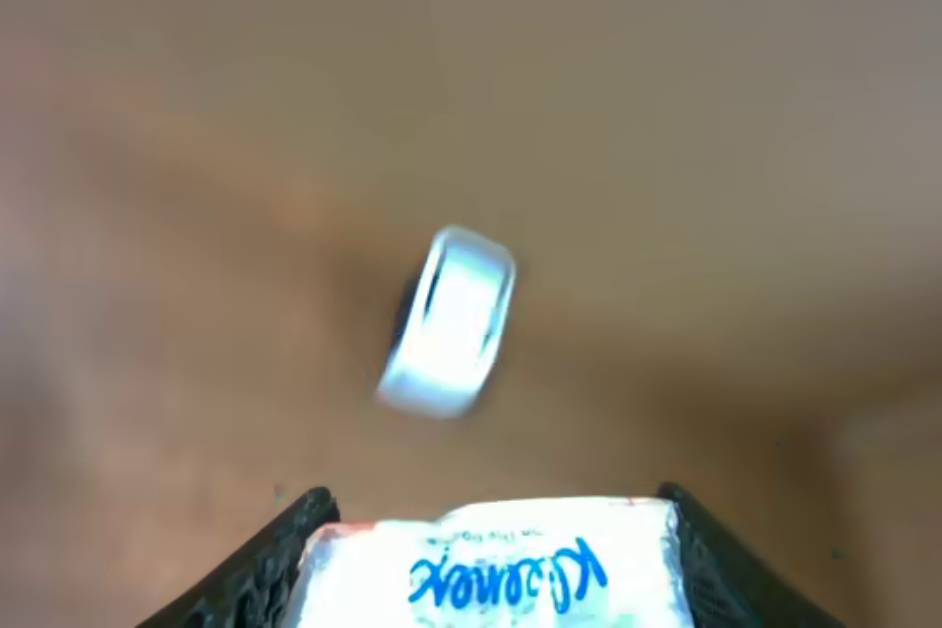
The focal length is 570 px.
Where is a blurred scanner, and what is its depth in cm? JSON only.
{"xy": [447, 323], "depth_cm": 52.4}
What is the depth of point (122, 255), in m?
0.461
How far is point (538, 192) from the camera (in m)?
0.575
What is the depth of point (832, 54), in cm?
44.1
